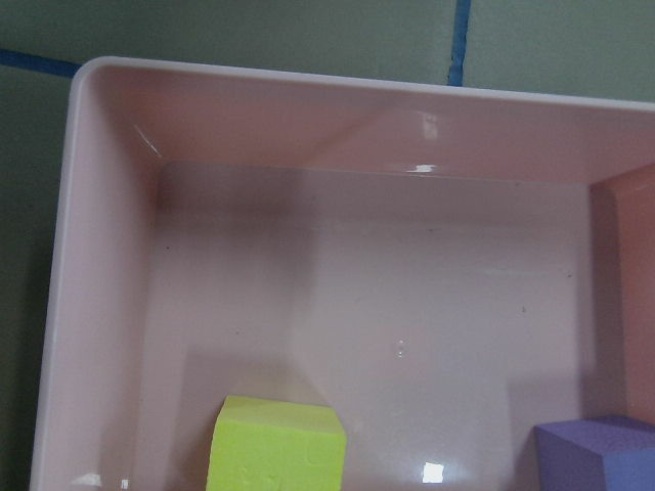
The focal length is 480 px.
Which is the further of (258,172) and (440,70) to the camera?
(440,70)

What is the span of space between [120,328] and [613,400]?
0.303 metres

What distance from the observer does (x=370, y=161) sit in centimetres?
29.2

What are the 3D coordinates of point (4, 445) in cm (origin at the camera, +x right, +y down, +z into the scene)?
(-18.0, 11.0, 26.2)

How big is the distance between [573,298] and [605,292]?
0.077 ft

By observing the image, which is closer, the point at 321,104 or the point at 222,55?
the point at 321,104

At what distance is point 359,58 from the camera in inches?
12.58

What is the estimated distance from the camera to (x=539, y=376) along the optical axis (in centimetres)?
30.3

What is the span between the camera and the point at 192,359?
28.0cm

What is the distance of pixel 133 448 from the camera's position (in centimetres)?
26.8

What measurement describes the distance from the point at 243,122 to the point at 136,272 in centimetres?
10.2

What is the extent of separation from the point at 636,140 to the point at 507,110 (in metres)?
0.086

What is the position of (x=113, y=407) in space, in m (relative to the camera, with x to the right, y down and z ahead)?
(-0.108, 0.080, 0.238)

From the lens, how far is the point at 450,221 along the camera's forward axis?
1.016 ft

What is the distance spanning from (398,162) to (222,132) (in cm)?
10.7

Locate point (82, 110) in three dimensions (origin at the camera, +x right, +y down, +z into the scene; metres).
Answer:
(-0.102, -0.057, 0.197)

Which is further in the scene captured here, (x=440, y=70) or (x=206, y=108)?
(x=440, y=70)

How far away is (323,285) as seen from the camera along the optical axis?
0.966 ft

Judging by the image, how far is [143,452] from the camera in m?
0.270

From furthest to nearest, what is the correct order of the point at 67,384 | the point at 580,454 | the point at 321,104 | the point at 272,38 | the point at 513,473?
the point at 272,38 → the point at 513,473 → the point at 580,454 → the point at 321,104 → the point at 67,384

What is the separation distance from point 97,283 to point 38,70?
166 millimetres

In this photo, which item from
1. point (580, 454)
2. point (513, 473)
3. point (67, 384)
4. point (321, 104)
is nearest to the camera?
point (67, 384)

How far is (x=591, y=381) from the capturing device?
0.306 metres
